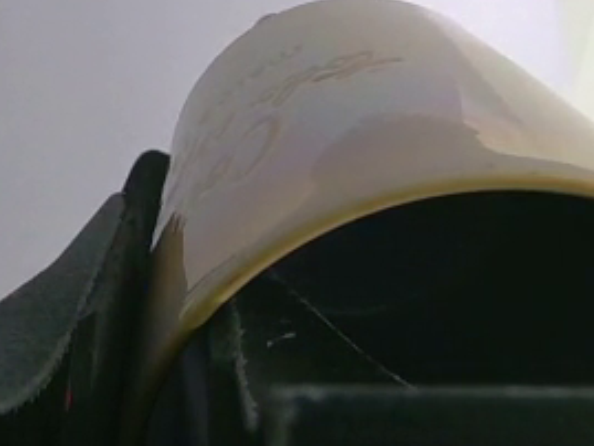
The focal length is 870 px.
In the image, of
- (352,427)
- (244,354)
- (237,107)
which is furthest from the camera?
(237,107)

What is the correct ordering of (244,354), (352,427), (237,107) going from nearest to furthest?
(352,427)
(244,354)
(237,107)

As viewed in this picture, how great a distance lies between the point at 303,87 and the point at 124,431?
2.28 inches

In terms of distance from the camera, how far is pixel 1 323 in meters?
0.090

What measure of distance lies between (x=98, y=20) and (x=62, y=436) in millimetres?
653

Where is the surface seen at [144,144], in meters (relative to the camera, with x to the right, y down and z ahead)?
(-0.127, -0.065, 0.711)

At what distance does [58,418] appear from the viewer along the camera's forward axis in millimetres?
71

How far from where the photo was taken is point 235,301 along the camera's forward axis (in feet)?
0.320

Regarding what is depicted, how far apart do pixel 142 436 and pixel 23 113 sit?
618mm

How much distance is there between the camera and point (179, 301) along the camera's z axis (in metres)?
0.103

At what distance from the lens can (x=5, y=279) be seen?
695mm

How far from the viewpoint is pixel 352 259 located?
19.2 cm

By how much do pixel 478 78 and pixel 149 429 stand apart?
0.067 meters

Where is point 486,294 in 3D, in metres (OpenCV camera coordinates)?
(0.038, 0.014, 0.184)

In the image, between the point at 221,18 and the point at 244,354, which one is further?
the point at 221,18

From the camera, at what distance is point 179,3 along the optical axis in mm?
700

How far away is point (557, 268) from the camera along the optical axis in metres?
0.171

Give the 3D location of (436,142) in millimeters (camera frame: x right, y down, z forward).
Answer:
(16, -10, 103)

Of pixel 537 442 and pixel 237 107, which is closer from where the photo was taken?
pixel 537 442

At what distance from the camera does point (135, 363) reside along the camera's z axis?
109 mm

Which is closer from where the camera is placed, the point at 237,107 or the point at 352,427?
the point at 352,427

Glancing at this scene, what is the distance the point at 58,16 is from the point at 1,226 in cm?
17.7

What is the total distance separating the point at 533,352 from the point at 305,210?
0.298 feet
